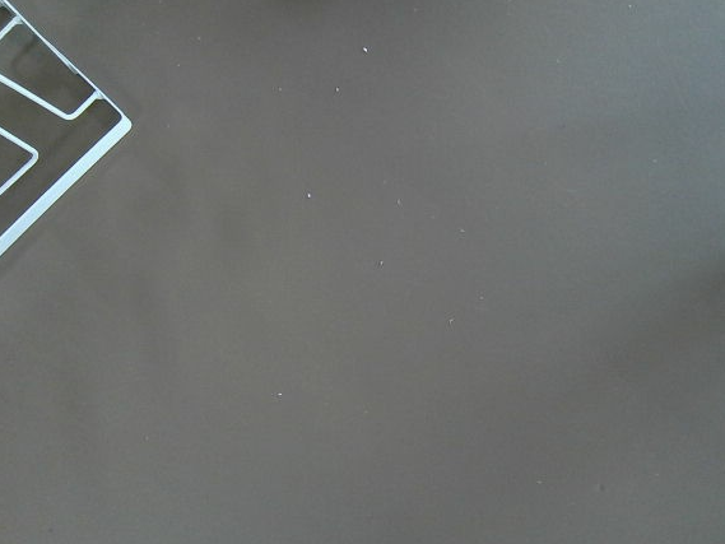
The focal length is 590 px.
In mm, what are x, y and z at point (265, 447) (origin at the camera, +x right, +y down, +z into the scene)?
(-62, 113, 378)

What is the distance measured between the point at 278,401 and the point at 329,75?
22.3 centimetres

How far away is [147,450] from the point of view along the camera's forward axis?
376mm

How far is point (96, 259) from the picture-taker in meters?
0.390

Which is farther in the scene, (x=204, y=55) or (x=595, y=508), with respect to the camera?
(x=204, y=55)

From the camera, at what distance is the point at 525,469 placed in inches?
14.97

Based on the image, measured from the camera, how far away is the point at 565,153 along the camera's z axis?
0.408 m

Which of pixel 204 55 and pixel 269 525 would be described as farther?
pixel 204 55

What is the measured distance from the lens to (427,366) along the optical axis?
38.7cm

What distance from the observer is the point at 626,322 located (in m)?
0.394

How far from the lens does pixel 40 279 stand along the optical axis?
1.272 feet

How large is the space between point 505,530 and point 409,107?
28.6cm

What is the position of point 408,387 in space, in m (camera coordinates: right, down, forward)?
(0.030, 0.076, 0.385)

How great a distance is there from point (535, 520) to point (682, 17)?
1.193 feet

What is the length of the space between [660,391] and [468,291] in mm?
143

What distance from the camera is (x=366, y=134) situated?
1.333 feet

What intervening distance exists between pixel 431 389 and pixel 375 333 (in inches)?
2.03

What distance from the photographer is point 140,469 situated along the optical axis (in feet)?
1.227

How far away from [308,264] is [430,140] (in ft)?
0.388

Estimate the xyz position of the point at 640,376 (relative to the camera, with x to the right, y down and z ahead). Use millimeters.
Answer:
(184, 69, 390)
